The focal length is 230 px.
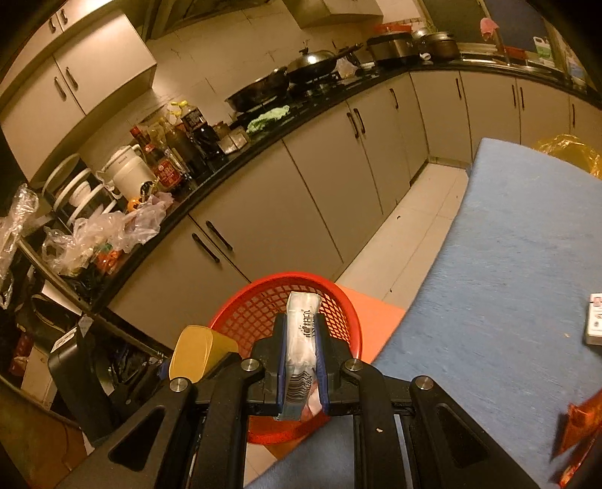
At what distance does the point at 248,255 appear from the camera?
77.9cm

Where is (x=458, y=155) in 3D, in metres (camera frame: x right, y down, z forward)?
(1.133, -0.733, 1.202)

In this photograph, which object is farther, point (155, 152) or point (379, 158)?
point (379, 158)

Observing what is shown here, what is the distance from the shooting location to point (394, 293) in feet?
3.266

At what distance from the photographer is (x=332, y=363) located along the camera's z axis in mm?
79

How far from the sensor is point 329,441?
0.472 feet

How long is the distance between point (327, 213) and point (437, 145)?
1.131 m

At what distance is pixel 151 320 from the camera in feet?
2.037

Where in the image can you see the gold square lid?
[195, 353]

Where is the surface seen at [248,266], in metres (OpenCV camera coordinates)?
(-0.169, 0.024, 0.793)

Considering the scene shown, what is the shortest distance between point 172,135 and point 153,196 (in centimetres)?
20.8

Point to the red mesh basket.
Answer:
(263, 312)

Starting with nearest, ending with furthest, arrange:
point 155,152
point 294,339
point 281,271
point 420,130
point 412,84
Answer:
1. point 294,339
2. point 155,152
3. point 281,271
4. point 412,84
5. point 420,130

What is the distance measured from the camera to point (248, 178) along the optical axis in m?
0.678

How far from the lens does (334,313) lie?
0.254 meters

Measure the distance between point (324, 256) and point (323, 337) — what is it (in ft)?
3.081

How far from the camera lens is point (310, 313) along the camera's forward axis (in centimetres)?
12.4

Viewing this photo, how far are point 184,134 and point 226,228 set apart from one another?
1.115 ft

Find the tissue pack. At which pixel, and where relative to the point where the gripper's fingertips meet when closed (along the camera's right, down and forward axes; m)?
(301, 338), offset (0.001, 0.003, -0.018)

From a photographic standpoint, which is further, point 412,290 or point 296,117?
point 412,290
